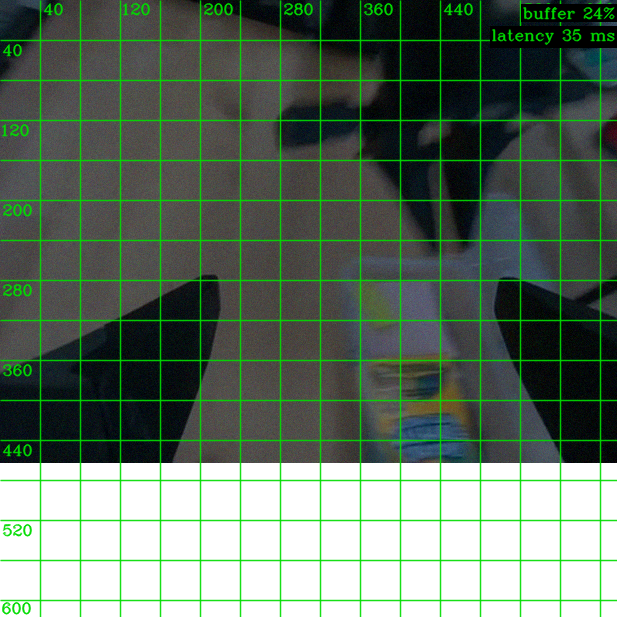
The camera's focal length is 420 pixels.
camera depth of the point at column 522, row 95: 0.23 meters
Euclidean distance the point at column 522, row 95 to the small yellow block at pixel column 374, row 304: 0.21 meters
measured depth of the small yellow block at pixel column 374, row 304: 0.37 meters
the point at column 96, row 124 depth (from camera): 0.40 meters
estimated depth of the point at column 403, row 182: 0.25 meters
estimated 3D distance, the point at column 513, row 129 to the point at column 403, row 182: 0.08 meters
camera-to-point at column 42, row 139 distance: 0.38 meters
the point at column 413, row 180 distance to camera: 0.24 meters
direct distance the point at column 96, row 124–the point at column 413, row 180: 0.32 meters
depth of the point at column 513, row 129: 0.25 meters
